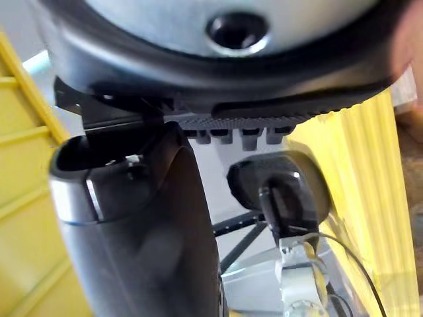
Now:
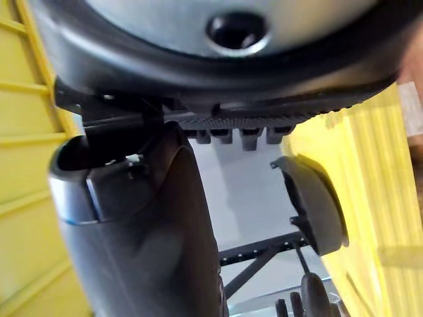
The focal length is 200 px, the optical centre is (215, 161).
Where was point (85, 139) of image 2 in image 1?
on the gripper
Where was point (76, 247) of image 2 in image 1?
on the gripper
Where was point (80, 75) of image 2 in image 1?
on the gripper
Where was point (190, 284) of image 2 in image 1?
on the gripper
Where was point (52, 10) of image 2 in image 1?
on the gripper
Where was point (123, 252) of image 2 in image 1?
on the gripper
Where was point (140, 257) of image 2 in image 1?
on the gripper
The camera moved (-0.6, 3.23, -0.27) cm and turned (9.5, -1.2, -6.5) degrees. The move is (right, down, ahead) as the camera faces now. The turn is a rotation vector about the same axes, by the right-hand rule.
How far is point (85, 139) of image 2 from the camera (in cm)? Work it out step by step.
In image 1: it moves with the camera, so can't triangulate
Depth by eye ≈ 6.6 cm
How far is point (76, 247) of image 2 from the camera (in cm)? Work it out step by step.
In image 1: it moves with the camera, so can't triangulate
Depth by eye ≈ 5.7 cm
